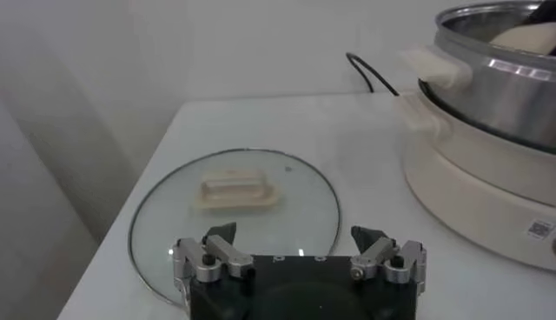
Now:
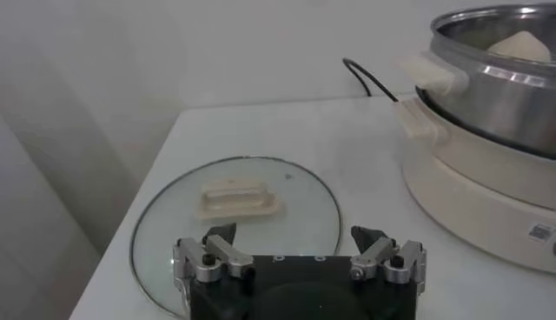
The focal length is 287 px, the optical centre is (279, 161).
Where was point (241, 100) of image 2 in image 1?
[243, 93]
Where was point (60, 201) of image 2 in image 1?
[60, 190]
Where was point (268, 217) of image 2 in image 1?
[267, 209]
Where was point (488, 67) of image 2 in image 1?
[493, 60]
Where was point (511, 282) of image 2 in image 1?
[509, 278]
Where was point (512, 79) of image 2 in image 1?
[517, 73]
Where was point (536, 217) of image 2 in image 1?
[536, 214]
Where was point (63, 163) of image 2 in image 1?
[64, 153]
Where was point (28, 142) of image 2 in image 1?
[28, 130]
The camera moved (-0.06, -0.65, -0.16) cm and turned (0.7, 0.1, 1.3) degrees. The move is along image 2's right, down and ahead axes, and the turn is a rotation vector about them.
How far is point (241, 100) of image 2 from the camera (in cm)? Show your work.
In image 1: (243, 93)
Lens distortion: small
With the camera's turn undone = (243, 93) rotated by (-0.7, -0.1, -1.3) degrees = (241, 98)
Parallax in y = 98 - 100 = -2 px, too small to triangulate
Depth ≈ 68.1 cm
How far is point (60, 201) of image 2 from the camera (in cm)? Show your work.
In image 1: (60, 190)
Lens distortion: small
With the camera's turn undone = (60, 190) rotated by (-0.7, -0.1, -1.3) degrees = (60, 199)
Parallax in y = 199 - 201 = -2 px, too small to triangulate
Depth ≈ 64.4 cm
